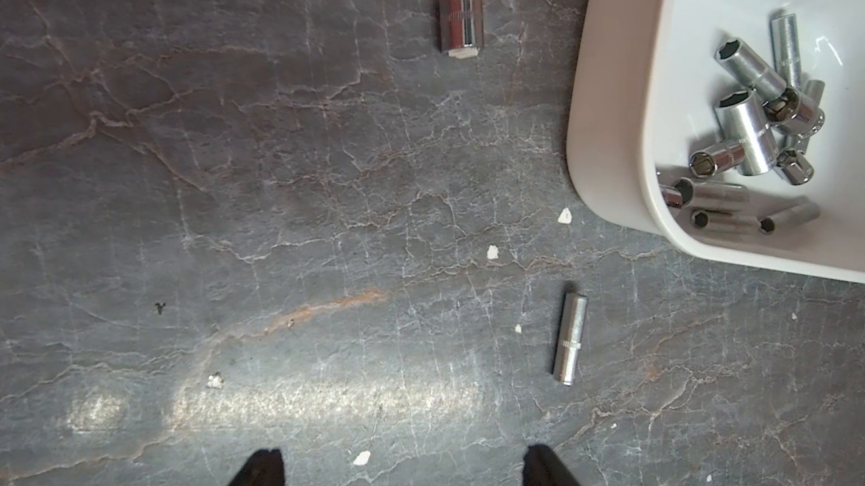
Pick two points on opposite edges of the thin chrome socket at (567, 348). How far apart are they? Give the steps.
Real span ≈ 4.7 cm
Edge pixels: (562, 383), (577, 293)
Span in pixels = sqrt((577 - 562)^2 + (383 - 293)^2) = 91 px
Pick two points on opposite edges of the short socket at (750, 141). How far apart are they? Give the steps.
Real span ≈ 4.8 cm
Edge pixels: (733, 93), (761, 173)
Span in pixels = sqrt((761 - 733)^2 + (173 - 93)^2) = 85 px
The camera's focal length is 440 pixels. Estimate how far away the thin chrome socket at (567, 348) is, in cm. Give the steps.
Depth = focal length * real span / span in pixels = 440 * 4.7 / 91 = 22.7 cm
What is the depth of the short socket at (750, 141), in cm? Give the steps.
Depth = focal length * real span / span in pixels = 440 * 4.8 / 85 = 24.8 cm
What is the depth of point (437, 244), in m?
0.221
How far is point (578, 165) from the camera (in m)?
0.221
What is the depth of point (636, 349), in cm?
27.2
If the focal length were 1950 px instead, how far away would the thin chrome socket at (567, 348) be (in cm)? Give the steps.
Depth = focal length * real span / span in pixels = 1950 * 4.7 / 91 = 100.7 cm
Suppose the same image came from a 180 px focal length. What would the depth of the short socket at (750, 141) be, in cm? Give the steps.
Depth = focal length * real span / span in pixels = 180 * 4.8 / 85 = 10.2 cm
